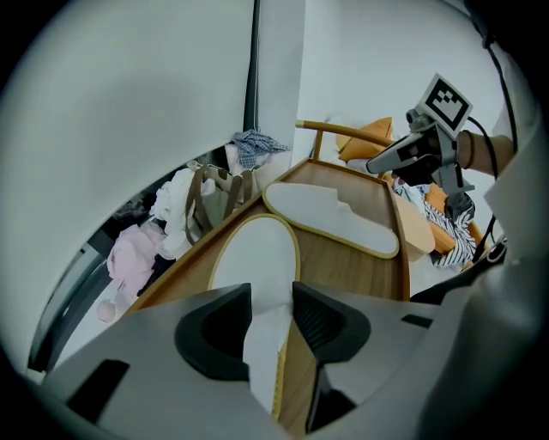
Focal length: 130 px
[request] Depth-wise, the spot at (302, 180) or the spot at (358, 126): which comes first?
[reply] the spot at (302, 180)
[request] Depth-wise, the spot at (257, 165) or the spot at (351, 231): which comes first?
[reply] the spot at (351, 231)
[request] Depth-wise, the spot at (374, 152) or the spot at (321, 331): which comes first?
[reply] the spot at (321, 331)
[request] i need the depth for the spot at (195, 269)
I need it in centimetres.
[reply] 16.0 centimeters
